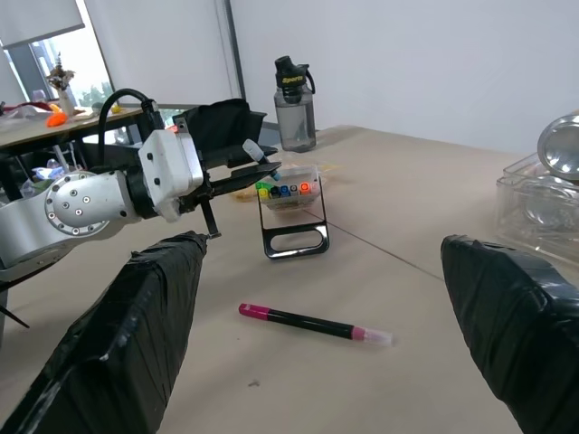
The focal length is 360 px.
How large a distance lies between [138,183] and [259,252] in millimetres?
176

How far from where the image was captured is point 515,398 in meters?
0.069

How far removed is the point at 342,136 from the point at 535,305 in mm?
789

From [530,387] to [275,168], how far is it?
0.973 feet

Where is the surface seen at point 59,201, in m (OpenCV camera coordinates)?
(-0.185, -0.013, 0.290)

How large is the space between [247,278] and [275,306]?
2.32 inches

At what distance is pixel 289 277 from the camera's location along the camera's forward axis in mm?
380

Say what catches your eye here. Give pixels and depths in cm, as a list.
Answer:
- pen holder (291, 212): 48.0 cm

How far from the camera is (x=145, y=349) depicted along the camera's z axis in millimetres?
64

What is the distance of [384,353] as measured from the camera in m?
0.271

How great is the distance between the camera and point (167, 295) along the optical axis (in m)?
0.074

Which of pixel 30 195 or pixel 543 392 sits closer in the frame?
pixel 543 392

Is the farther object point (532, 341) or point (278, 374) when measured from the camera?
point (278, 374)

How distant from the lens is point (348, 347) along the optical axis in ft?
0.928

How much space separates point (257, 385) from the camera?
26.6cm

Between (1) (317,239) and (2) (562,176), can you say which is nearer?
(2) (562,176)

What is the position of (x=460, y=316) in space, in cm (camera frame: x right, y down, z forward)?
(4.4, 2.5, 9.0)

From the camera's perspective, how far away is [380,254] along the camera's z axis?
0.388 meters
